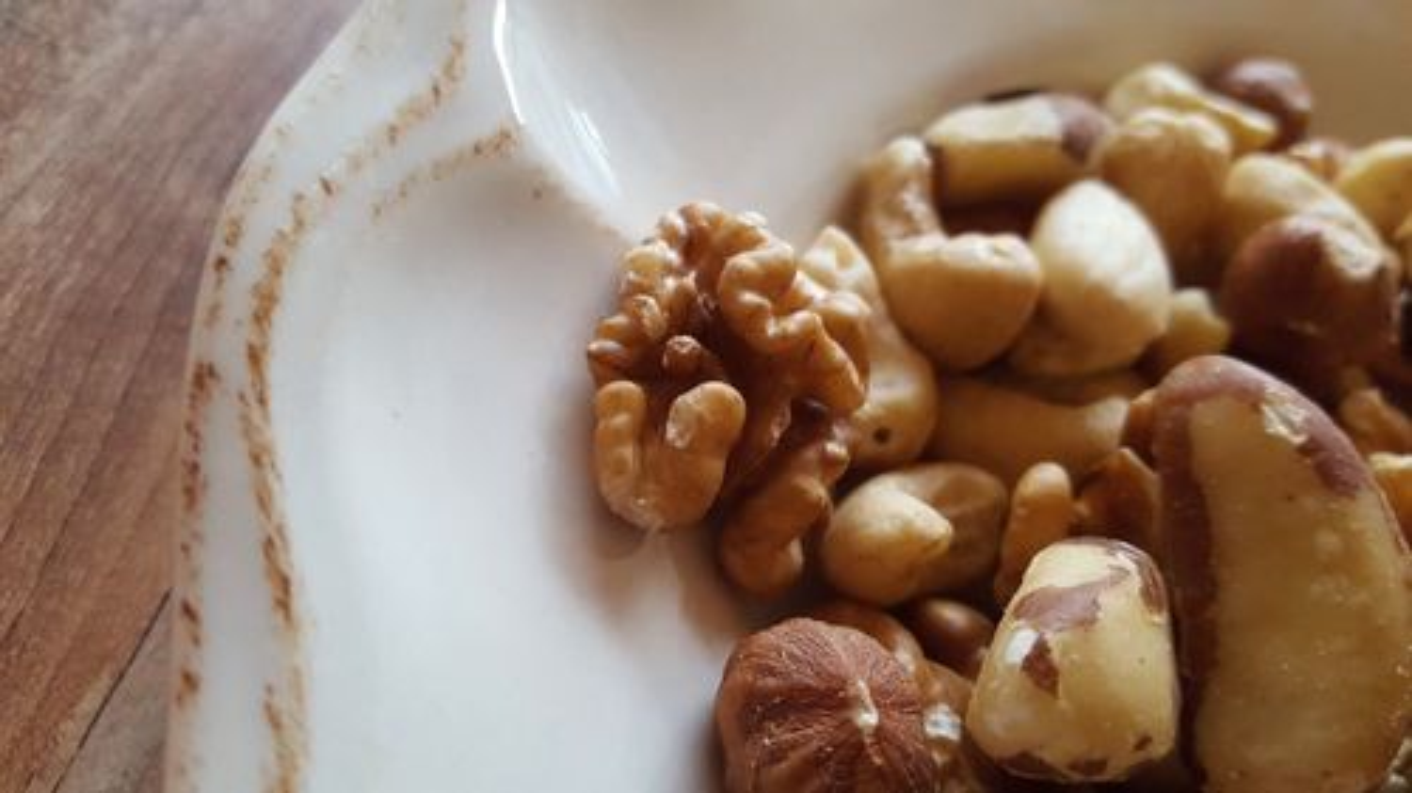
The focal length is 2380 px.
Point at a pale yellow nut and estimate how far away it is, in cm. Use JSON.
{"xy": [1080, 667], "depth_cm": 17.2}
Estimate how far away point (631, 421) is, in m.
0.177
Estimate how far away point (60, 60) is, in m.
0.208
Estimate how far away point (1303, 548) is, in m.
0.179
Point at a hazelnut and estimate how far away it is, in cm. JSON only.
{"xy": [1311, 297], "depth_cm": 20.6}
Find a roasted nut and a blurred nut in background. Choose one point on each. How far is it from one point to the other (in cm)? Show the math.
Roasted nut: pixel (713, 365), depth ≈ 18.4 cm
Blurred nut in background: pixel (1094, 286), depth ≈ 20.1 cm
Gap in the image plane ≈ 3.3 cm
Depth gap = 20.1 - 18.4 = 1.7 cm
Total distance = √(gap in the image plane² + depth gap²) = √(3.3² + 1.7²) = 3.7 cm
